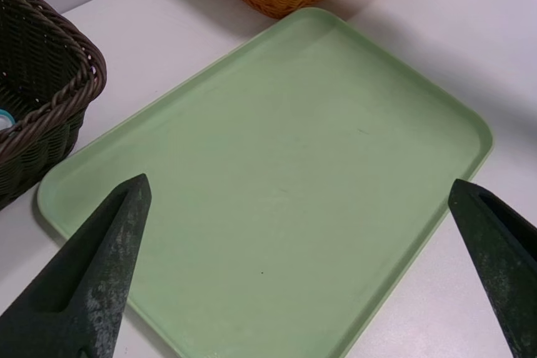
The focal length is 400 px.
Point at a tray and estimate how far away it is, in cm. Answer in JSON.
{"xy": [302, 151], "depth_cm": 38.7}
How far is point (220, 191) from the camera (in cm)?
35.4
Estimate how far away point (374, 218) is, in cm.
36.4
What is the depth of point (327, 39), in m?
0.47
